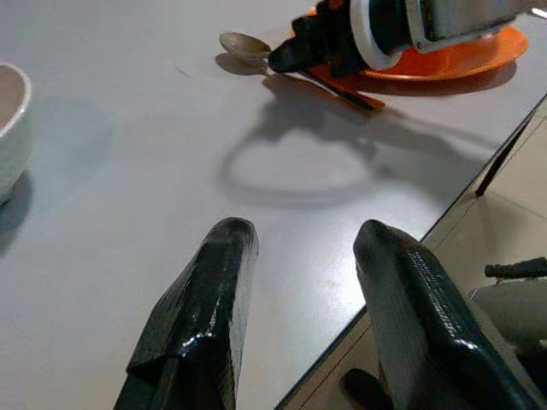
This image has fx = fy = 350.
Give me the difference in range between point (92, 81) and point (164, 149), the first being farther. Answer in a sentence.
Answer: The distance from the camera to point (92, 81) exceeds that to point (164, 149) by 6.9 cm.
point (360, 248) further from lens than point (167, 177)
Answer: No
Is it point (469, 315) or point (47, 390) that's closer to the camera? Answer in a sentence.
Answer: For point (469, 315) versus point (47, 390), closer to the camera is point (469, 315).
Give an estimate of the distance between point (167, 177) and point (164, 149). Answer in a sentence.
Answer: The distance of point (167, 177) from point (164, 149) is about 3.1 cm.
